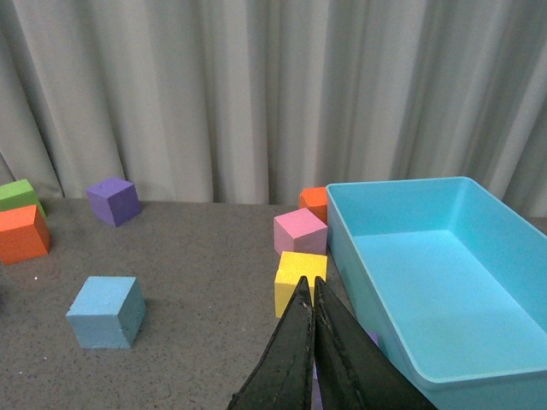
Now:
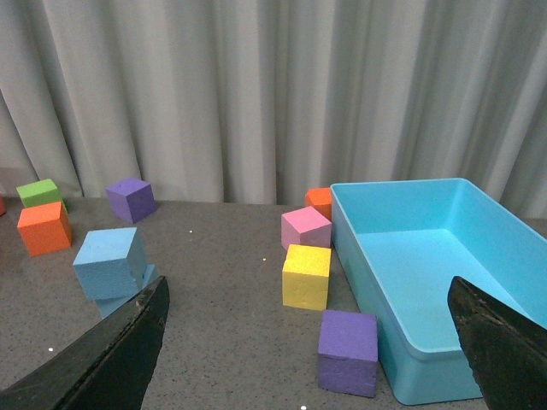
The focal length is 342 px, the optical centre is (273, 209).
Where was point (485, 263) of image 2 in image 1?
[490, 268]
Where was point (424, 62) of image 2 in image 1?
[425, 53]
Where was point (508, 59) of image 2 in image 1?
[514, 49]
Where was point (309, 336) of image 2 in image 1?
hidden
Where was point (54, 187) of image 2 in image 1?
[30, 188]
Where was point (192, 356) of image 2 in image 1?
[177, 378]
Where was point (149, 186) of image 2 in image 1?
[132, 187]
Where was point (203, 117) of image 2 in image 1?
[190, 112]
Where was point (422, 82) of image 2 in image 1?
[423, 74]
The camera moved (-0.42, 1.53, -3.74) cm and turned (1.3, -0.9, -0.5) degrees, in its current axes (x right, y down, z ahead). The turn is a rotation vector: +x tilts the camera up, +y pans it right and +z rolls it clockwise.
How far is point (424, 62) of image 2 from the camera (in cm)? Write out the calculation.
Same point in image 1: (425, 53)
Lens distortion: small
Corrected for the turn = (425, 53) rotated by (-1.3, 0.9, 0.5) degrees = (431, 63)
Parallax in x = 431 - 424 = 7 px, too small to triangulate
Estimated depth: about 59.1 cm
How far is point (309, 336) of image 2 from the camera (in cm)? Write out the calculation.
Same point in image 1: hidden, so can't triangulate
Estimated depth: about 42.3 cm
